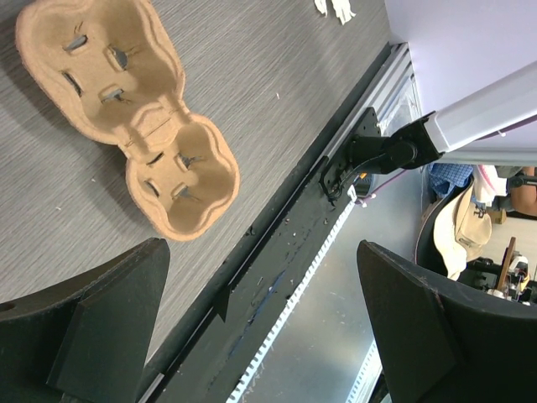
Operator: To center the gripper on the two-cup pulp carrier at (138, 109), go left or right?
Robot: The two-cup pulp carrier at (138, 109) is positioned to the gripper's left.
Operator: Camera-to-two-cup pulp carrier at (138, 109) range?
Robot: Seen from the camera, the two-cup pulp carrier at (138, 109) lies at a depth of 26.2 centimetres.
